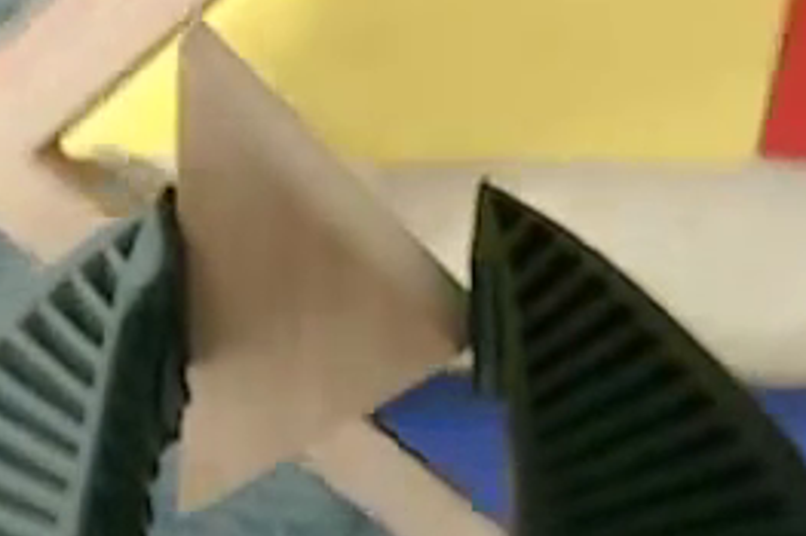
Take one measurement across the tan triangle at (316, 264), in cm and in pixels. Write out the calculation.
Physical size ≈ 2.2 cm
Opposite edges: (189, 266), (440, 263)
Size in the image = √((440 - 189)² + (266 - 263)²) = 251 px
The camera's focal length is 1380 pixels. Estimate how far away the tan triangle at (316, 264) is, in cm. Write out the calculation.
Distance = focal length · physical size / size in the image = 1380 · 2.2 / 251 = 12.1 cm
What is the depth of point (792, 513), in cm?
8.7
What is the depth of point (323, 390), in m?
0.125
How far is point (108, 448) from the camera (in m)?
0.097
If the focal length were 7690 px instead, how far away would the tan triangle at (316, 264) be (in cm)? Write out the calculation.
Distance = focal length · physical size / size in the image = 7690 · 2.2 / 251 = 67.4 cm
